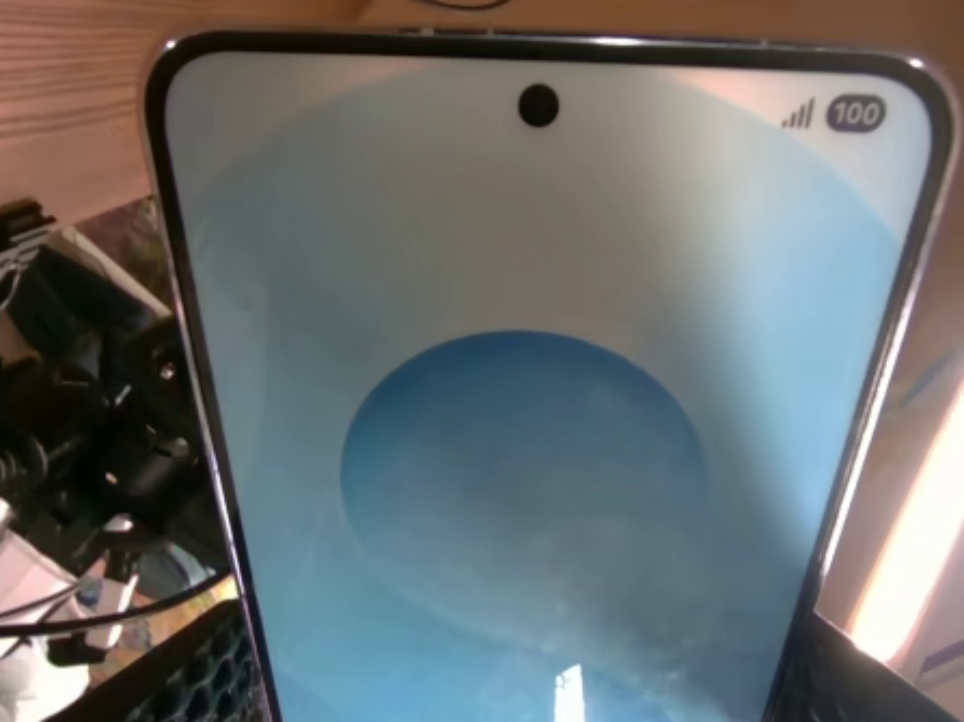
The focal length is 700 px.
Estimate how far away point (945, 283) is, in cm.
85.1
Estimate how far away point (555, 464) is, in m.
0.075
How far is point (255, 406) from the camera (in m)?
0.072
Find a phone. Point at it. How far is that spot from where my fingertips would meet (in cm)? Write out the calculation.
Where the fingertips would meet: at (513, 638), depth: about 9.5 cm
Phone: at (546, 248), depth: about 6.4 cm
Forward = object depth - fingertip depth = 6.4 - 9.5 = -3.1 cm
Right of the fingertips: about 0.3 cm
Down from the fingertips: about -4.7 cm
Straight-line distance = sqrt(forward^2 + right^2 + down^2) = sqrt((-3.1)^2 + 0.3^2 + (-4.7)^2) = 5.6 cm
